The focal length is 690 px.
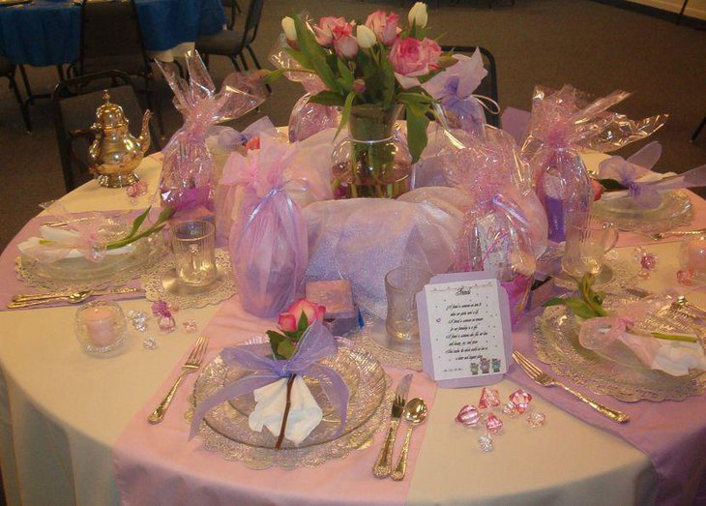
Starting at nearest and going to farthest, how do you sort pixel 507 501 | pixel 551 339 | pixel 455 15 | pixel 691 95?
pixel 507 501 → pixel 551 339 → pixel 691 95 → pixel 455 15

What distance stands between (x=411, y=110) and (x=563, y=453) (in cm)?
72

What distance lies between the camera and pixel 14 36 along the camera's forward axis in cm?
425

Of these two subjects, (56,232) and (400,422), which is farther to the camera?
(56,232)

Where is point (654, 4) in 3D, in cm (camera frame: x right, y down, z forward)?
(331, -273, 762)

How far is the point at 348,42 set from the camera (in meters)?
1.33

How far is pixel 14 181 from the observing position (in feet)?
13.1

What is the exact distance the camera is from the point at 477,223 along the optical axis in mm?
1267

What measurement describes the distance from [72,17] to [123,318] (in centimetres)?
359

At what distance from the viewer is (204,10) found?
4.84 meters

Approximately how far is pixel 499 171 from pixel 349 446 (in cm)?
56

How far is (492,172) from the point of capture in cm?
125

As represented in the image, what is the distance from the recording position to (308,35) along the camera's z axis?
1.40 metres

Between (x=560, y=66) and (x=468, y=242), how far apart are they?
17.1ft

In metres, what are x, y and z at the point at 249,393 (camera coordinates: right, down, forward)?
(-0.17, 0.22, 1.11)

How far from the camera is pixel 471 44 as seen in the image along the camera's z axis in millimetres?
6684

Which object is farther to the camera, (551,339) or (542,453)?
(551,339)

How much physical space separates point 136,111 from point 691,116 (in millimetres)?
3940

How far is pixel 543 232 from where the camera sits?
4.67ft

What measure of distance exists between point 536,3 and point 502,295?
26.0ft

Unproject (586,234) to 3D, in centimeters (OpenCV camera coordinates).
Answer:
(48, -4, 142)

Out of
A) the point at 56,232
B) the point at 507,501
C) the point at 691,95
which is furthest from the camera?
the point at 691,95

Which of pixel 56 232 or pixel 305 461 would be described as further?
pixel 56 232
